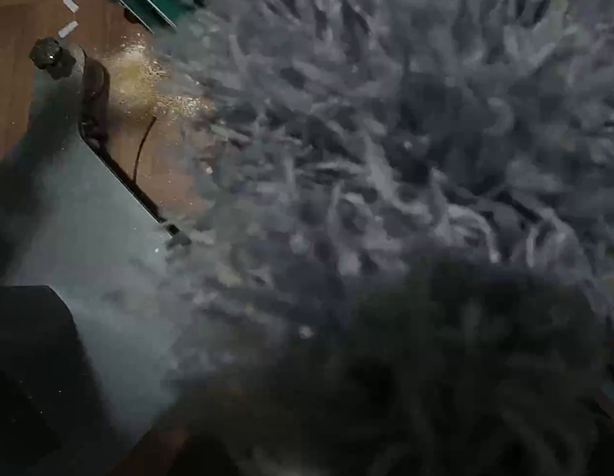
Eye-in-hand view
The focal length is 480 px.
**How do the spot at (60, 24) and the spot at (375, 278) compare, which is closer to the camera?**
the spot at (375, 278)

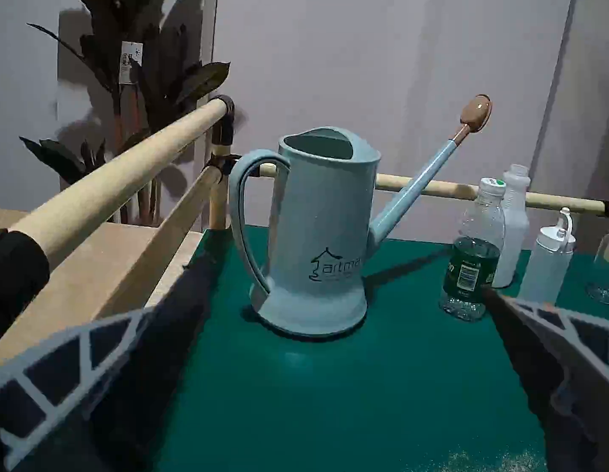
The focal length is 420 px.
**How do the spot at (579, 343) and the spot at (410, 58) compare, which is closer to the camera?**
the spot at (579, 343)

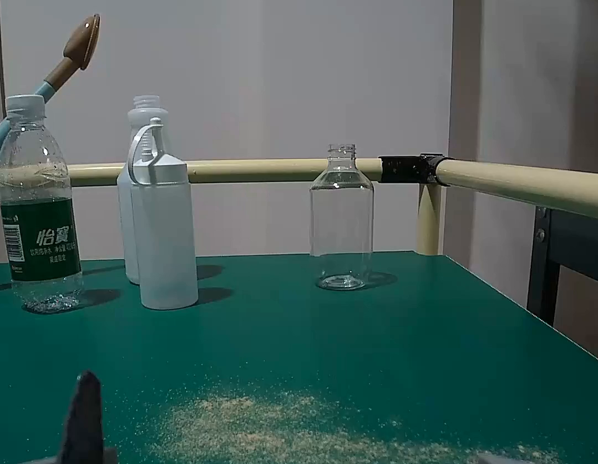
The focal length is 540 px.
**How do the spot at (207, 130) and the spot at (145, 360) compare, which is closer to the camera?**
the spot at (145, 360)

